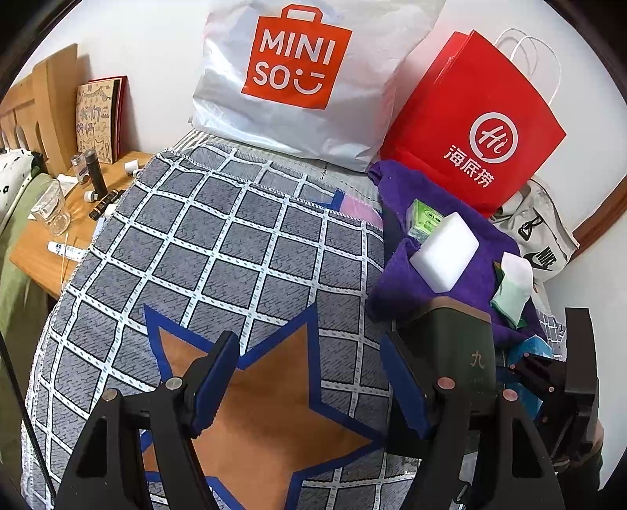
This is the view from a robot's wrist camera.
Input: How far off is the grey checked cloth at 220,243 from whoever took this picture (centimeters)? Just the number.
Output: 18.8
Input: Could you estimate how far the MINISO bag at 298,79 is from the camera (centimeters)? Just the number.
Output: 16.4
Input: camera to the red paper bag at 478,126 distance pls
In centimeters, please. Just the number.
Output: 22.2
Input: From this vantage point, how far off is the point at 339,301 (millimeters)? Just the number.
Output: 196
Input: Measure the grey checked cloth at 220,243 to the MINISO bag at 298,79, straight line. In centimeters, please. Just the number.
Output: 16.4
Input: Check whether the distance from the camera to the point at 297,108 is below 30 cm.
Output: Yes.
